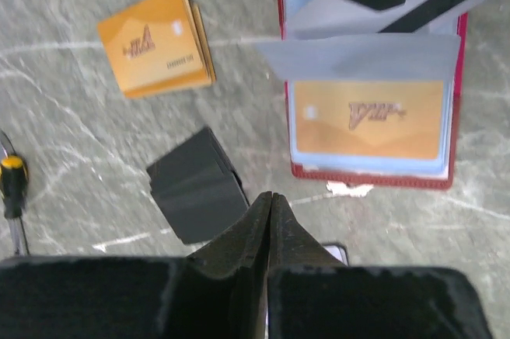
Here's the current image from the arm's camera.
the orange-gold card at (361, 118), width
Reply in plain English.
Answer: Around 4.5cm, I'd say.
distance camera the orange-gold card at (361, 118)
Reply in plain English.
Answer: Around 20.3cm.
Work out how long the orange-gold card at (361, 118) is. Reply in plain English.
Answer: 8.8cm end to end.
